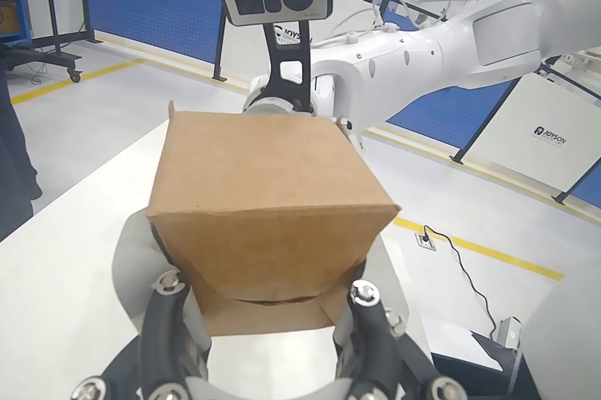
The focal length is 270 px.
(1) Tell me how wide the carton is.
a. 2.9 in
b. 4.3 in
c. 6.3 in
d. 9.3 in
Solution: a
